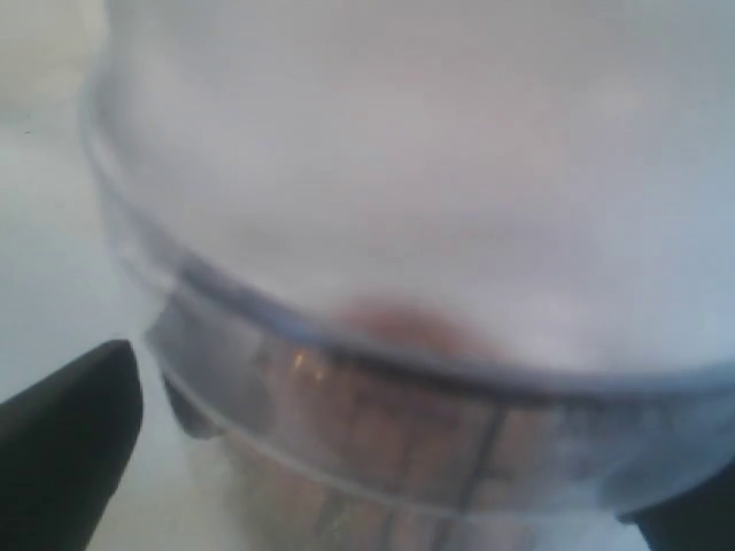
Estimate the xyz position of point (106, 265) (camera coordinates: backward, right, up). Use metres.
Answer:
(-0.254, -0.116, -0.007)

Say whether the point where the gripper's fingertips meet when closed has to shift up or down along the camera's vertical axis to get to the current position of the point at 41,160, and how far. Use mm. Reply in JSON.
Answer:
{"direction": "up", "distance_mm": 82}

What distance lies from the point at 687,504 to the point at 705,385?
0.600 feet

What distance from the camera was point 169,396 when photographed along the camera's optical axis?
210 millimetres

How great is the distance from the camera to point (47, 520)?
0.09m

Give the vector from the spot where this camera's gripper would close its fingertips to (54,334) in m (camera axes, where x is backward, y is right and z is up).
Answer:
(-0.103, -0.123, 0.001)

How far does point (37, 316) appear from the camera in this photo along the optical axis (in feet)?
0.75

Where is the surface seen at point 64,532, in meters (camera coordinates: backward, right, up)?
(-0.093, -0.049, -0.046)

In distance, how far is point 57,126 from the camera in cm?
33.1

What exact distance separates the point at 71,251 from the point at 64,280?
0.061 feet

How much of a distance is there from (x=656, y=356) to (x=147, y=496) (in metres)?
0.21

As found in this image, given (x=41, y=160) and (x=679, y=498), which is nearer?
(x=679, y=498)

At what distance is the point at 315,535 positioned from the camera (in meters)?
0.18

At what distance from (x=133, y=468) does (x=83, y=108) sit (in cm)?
24.2

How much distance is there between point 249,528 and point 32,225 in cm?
18.0

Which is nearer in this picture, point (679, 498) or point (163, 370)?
point (679, 498)

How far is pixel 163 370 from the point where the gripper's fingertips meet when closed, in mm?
127

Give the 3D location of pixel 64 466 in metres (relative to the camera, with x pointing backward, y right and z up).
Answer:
(-0.092, -0.049, -0.035)

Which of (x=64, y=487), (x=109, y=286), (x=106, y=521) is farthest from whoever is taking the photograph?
(x=109, y=286)

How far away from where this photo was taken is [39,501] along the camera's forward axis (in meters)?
0.09

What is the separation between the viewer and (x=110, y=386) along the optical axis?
0.10 meters

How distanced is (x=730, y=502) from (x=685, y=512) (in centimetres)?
1.3

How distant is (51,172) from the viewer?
29.9cm

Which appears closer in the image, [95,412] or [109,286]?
[95,412]

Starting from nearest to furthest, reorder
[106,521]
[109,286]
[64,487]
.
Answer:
[64,487] → [106,521] → [109,286]

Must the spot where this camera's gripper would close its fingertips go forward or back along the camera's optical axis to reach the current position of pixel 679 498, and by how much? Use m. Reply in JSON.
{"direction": "back", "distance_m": 0.025}

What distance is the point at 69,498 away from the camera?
3.70 inches
